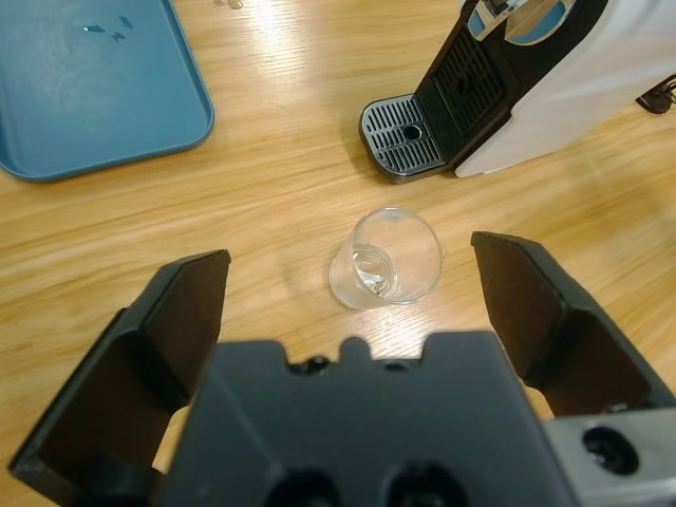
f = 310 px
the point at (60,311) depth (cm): 23
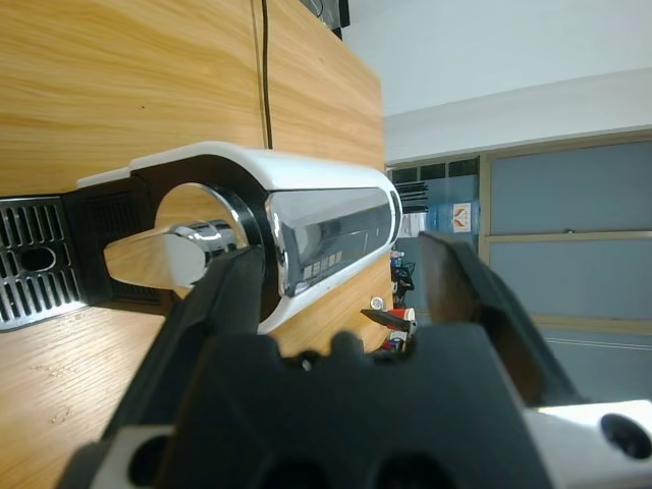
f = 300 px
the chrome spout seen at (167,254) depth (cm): 13
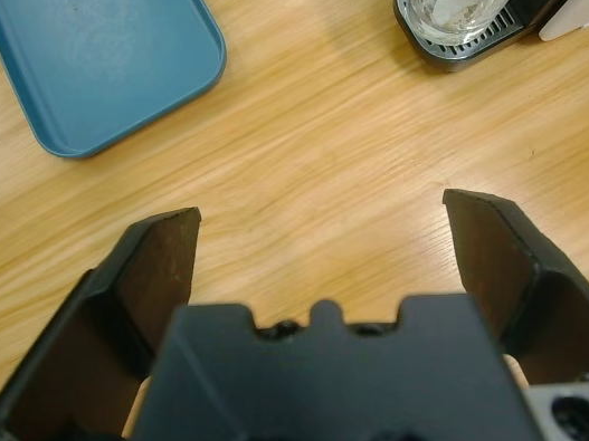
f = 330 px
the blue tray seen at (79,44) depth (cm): 30
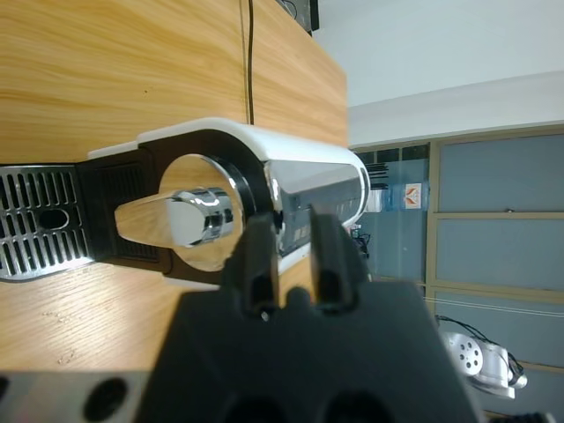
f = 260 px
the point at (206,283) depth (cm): 17
